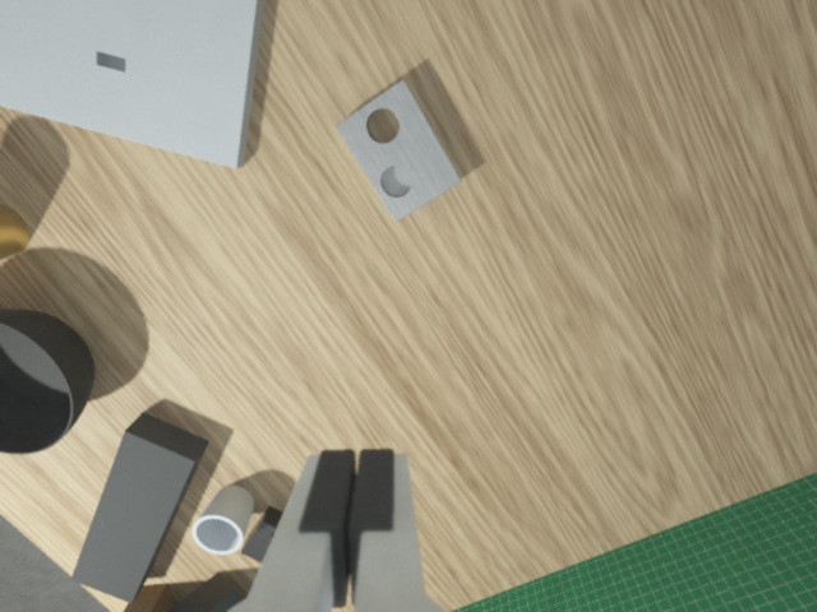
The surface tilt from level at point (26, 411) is 66 deg.
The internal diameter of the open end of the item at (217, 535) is 42 mm.
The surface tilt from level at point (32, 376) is 0 deg.
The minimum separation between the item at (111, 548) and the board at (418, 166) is 296 mm.
